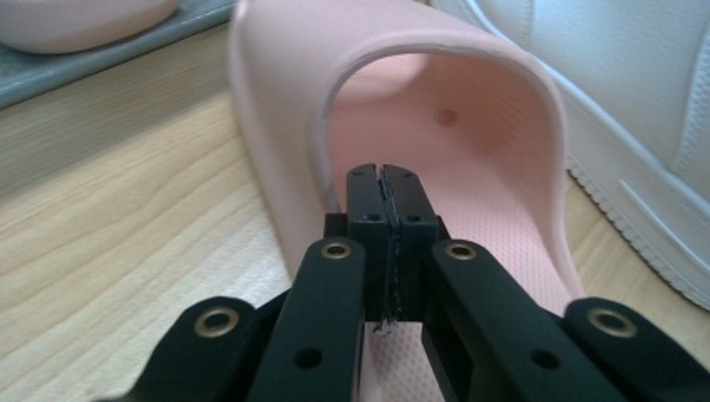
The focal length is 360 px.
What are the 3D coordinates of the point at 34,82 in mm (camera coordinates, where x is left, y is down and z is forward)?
(139, -51, 157)

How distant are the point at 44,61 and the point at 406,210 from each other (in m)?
0.180

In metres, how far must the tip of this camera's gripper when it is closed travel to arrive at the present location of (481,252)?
0.041

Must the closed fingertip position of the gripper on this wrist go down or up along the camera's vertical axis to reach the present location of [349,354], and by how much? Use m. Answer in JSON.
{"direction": "down", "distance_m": 0.019}

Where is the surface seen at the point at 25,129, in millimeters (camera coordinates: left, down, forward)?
(138, -30, 151)

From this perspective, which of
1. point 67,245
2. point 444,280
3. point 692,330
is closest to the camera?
point 444,280

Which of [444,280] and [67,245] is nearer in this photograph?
[444,280]

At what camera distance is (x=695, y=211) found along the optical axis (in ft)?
0.457

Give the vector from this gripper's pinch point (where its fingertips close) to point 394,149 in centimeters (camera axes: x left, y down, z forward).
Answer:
(-0.9, -2.6, 5.9)

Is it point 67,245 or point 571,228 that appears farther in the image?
point 571,228

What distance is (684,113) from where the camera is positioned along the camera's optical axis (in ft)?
0.437

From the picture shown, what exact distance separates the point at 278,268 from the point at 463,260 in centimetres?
8.5

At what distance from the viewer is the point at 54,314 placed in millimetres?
120

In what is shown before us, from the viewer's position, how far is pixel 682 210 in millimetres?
143

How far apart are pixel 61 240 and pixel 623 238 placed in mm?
238

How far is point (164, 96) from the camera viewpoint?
0.171 metres

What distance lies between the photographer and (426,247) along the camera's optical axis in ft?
0.265

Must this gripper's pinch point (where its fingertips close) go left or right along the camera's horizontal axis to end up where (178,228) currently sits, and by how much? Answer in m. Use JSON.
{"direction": "left", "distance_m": 0.078}

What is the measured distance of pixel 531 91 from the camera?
97mm

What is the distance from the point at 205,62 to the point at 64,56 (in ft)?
0.194

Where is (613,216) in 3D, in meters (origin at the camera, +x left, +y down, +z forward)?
(-0.123, 0.007, 0.171)

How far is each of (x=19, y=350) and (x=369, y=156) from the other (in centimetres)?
14.1

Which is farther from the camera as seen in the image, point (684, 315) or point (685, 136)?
point (684, 315)

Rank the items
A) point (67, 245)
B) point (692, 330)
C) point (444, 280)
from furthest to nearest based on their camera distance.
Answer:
point (692, 330) > point (67, 245) > point (444, 280)

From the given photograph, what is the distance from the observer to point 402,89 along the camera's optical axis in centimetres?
17.7

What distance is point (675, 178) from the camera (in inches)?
5.57

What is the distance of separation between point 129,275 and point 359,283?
104 mm
